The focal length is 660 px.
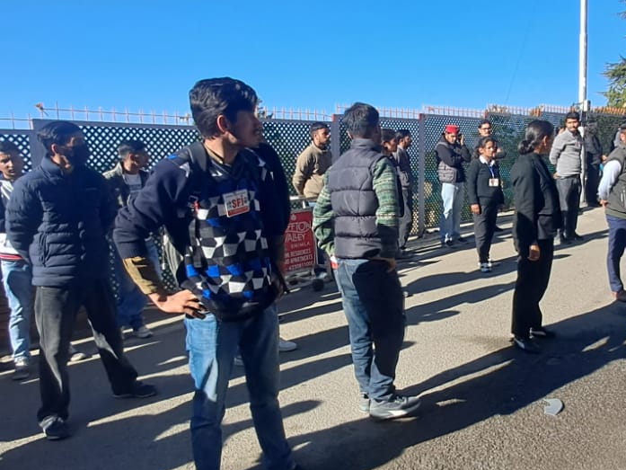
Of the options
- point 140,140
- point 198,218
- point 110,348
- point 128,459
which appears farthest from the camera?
point 140,140

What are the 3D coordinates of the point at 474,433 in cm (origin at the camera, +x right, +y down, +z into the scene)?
(99, 120, 387)

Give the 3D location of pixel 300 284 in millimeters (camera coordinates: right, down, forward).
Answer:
(-114, 633, 8479)

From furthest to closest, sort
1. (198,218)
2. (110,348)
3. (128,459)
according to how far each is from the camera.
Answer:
1. (110,348)
2. (128,459)
3. (198,218)

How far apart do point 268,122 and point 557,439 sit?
7518mm

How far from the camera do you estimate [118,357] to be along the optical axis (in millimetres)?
4925

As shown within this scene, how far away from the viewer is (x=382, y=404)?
13.8 feet

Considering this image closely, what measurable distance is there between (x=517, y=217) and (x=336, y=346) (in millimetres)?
1990

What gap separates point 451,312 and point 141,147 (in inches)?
160

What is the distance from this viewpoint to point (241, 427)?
433 centimetres

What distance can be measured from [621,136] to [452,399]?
12.2ft

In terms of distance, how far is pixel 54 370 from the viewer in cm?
444

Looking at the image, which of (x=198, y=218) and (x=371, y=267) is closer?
(x=198, y=218)

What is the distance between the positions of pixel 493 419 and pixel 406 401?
568 mm

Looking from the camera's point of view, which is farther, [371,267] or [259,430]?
[371,267]

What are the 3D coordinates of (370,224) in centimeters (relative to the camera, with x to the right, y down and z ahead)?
(37, -6, 400)

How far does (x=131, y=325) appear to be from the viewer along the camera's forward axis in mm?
6969

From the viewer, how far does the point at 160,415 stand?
467cm

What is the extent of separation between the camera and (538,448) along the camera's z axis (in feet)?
11.8

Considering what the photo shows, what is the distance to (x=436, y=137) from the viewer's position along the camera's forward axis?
1298 centimetres

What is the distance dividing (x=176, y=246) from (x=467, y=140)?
1148cm

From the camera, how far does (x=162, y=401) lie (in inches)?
194

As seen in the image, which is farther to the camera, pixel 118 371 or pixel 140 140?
pixel 140 140
